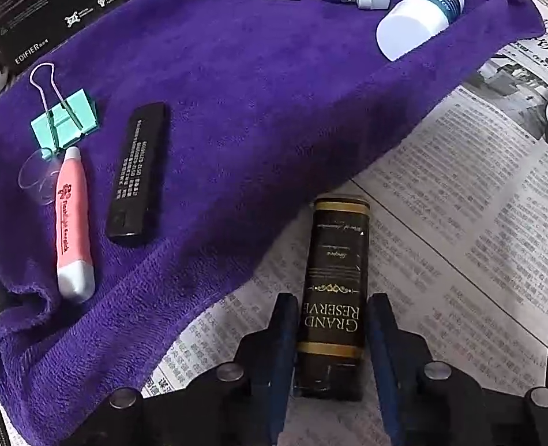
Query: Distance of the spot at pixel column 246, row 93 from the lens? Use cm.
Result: 18.3 cm, roughly.
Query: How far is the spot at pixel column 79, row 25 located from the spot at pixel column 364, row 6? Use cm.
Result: It comes to 27.8 cm.
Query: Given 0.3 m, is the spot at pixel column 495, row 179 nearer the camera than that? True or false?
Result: true
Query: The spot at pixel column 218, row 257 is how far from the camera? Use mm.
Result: Roughly 118 mm from the viewpoint.
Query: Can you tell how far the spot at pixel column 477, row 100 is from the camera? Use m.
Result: Roughly 0.167 m.
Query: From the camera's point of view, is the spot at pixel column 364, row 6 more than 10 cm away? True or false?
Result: true
